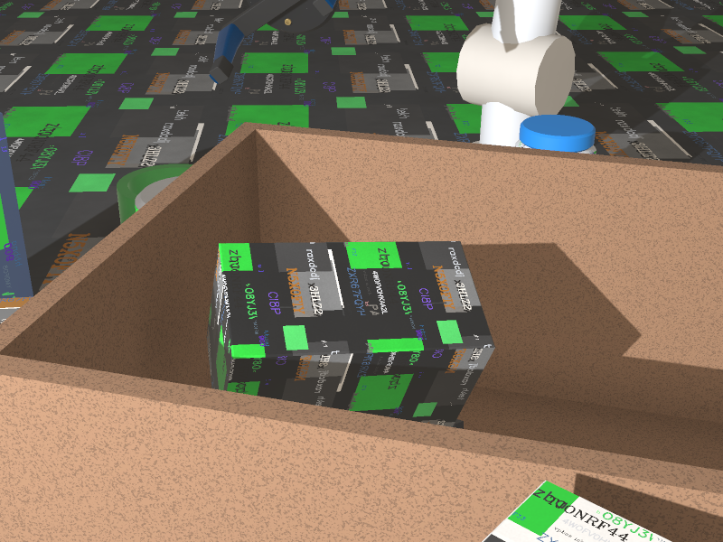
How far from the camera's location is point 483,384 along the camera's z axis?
62.7 centimetres

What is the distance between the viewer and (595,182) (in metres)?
0.546

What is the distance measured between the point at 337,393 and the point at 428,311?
0.193 ft

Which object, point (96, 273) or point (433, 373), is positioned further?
point (433, 373)

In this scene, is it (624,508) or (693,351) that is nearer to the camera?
(624,508)

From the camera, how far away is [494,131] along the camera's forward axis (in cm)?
91.3

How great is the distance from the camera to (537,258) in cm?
57.6

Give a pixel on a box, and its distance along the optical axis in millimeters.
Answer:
(350, 326), 429 millimeters

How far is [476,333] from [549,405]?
0.191m

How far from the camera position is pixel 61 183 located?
95.7 centimetres

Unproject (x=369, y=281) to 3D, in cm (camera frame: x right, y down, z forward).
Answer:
(0.4, 0.5, 44.9)

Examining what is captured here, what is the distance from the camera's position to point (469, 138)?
3.602 feet

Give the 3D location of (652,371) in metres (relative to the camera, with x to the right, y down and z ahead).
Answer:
(0.185, 0.064, 0.590)

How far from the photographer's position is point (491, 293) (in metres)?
0.595

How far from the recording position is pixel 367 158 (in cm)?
57.6

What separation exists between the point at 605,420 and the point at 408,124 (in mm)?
623

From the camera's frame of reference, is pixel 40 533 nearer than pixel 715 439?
Yes

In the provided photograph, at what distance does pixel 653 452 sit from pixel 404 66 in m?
0.932
